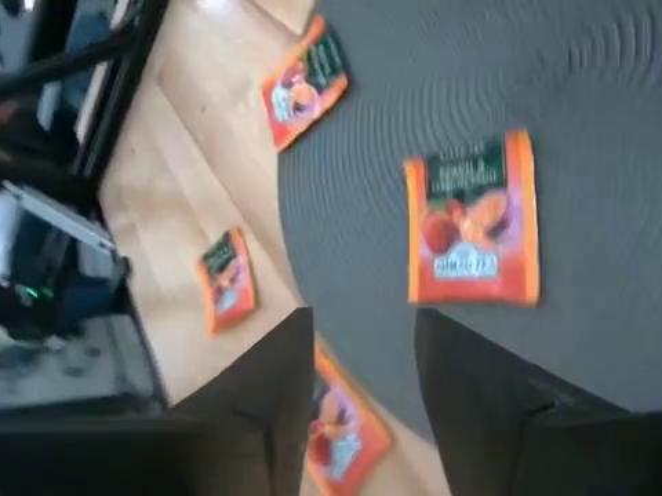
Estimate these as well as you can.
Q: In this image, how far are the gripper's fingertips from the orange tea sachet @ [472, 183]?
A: 132mm
